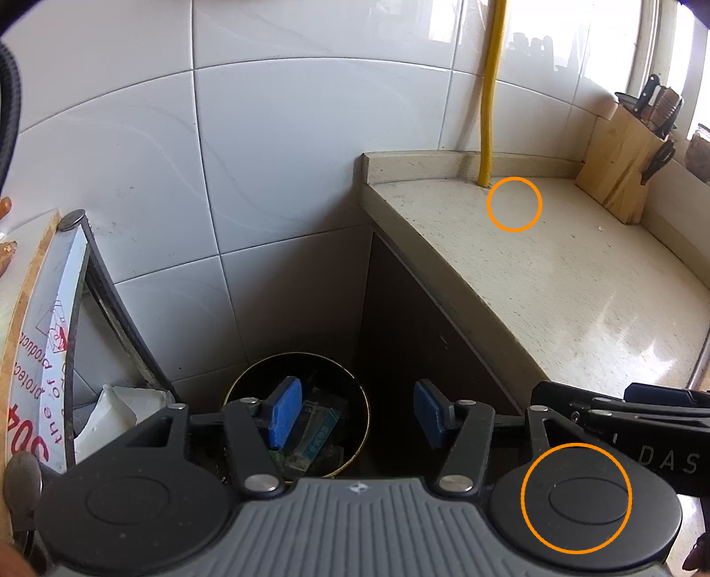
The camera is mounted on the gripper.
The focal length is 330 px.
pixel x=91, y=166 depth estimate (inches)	10
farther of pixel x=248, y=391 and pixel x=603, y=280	pixel x=248, y=391
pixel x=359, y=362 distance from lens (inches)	28
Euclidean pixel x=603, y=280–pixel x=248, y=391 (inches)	22
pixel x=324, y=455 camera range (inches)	18
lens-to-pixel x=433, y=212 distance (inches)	15
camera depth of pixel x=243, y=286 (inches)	18
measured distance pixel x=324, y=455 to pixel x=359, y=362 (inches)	11
